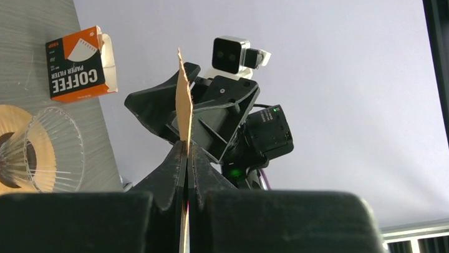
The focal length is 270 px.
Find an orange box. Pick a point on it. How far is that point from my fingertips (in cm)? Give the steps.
Where the fingertips would meet: pixel (185, 149), depth ≈ 14.9 cm
Orange box: pixel (80, 57), depth ≈ 57.4 cm
Forward = object depth - fingertip depth = 57.4 - 14.9 = 42.5 cm
Right of the fingertips ≈ -23.1 cm
Down from the fingertips ≈ -14.5 cm
Distance = sqrt(forward^2 + right^2 + down^2) = sqrt(42.5^2 + (-23.1)^2 + (-14.5)^2) = 50.5 cm
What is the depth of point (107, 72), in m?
0.58
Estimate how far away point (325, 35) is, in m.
0.75
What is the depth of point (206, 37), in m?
0.79
